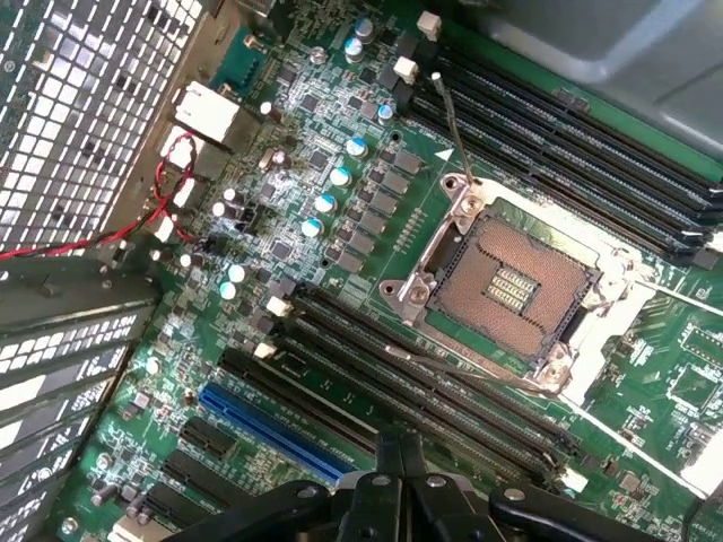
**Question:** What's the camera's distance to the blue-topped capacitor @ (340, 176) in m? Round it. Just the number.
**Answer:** 0.20

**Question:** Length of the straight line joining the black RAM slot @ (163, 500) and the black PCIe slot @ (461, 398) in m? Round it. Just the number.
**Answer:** 0.16

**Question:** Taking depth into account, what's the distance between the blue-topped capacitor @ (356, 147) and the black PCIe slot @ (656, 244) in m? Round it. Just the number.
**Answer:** 0.14

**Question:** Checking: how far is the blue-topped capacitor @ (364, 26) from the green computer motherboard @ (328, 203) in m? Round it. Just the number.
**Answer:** 0.08

